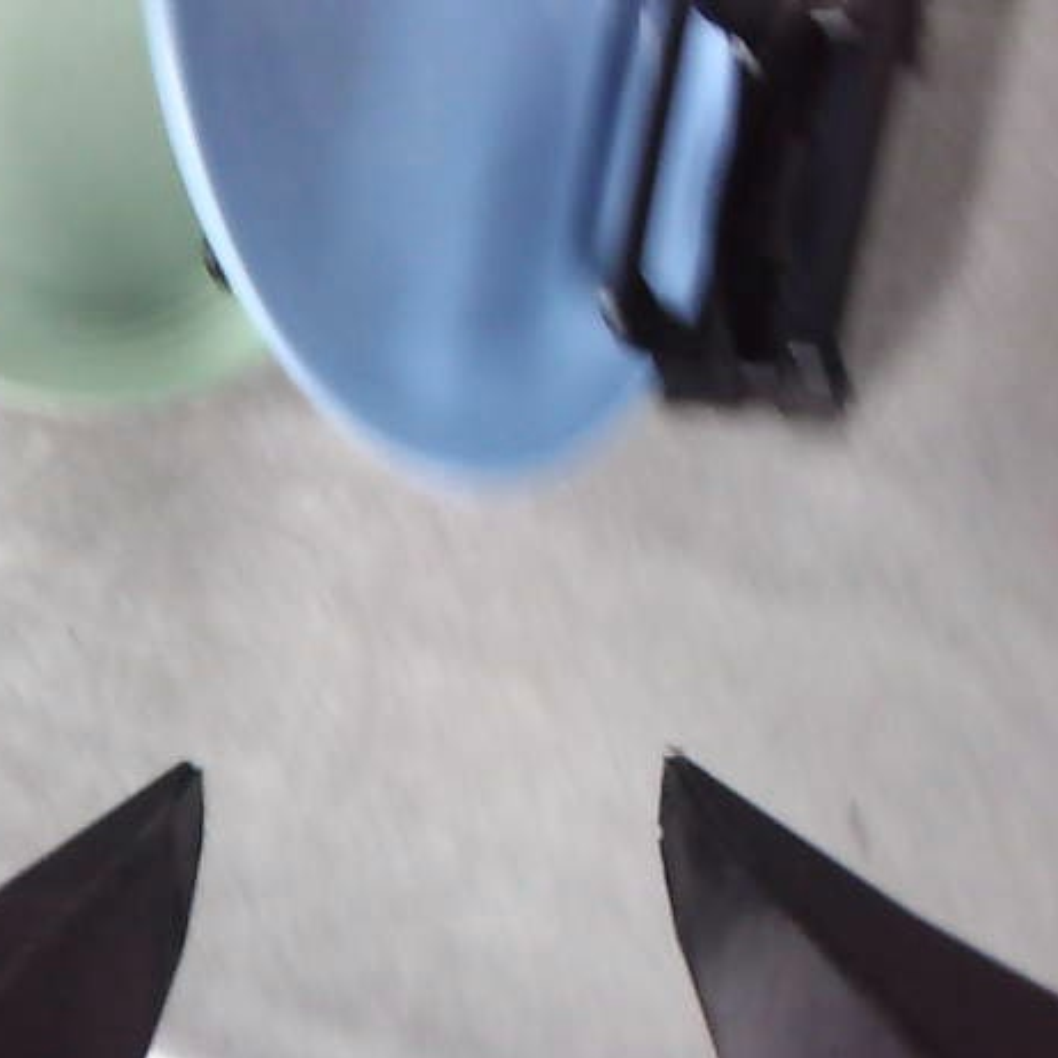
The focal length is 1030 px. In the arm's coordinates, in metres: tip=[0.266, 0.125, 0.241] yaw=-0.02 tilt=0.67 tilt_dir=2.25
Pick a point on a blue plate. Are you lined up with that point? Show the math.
Blue plate: at (411, 170)
Spot straight below the gripper: (742, 723)
Gap right in the image ~ -0.056 m
Gap up in the image ~ 0.136 m
Image right, in the arm's axes = (cos(yaw), sin(yaw)) = (cos(-0.02), sin(-0.02)) = (1.000, -0.020)
Image up, in the arm's axes = (-sin(yaw), cos(yaw)) = (0.020, 1.000)
Move = gap right * image right + gap up * image up = -0.056 * (1.000, -0.020) + 0.136 * (0.020, 1.000) = (-0.053, 0.137) m
Goal = tip + move = (0.266, 0.125) + (-0.053, 0.137) = (0.213, 0.262) m
Distance to move = sqrt((-0.053)**2 + 0.137**2) = 0.147 m
Lined up (within 0.02 m)? 0.147 >= 0.02, so no
